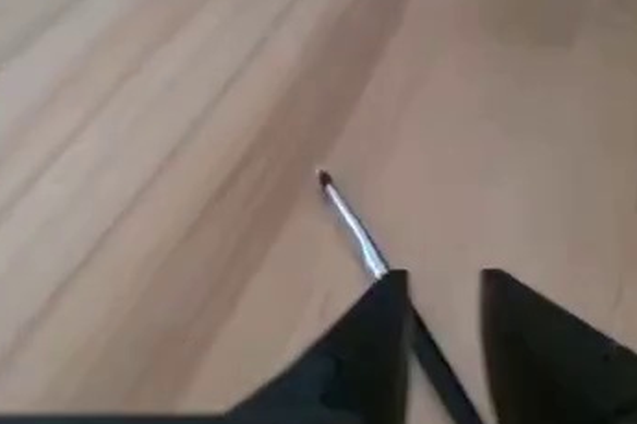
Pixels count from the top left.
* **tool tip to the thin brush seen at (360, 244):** 0.070 m
